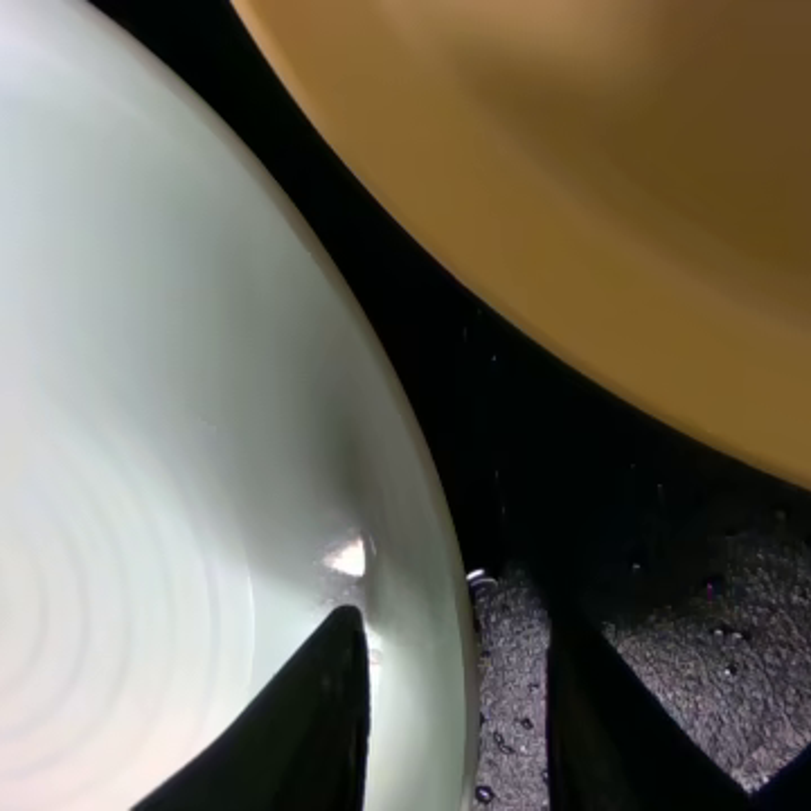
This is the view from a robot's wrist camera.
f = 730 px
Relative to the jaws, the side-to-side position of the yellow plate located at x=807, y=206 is 3.6cm to the right.
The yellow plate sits 7.3cm from the camera.
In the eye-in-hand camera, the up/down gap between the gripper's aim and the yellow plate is 5.9cm up.
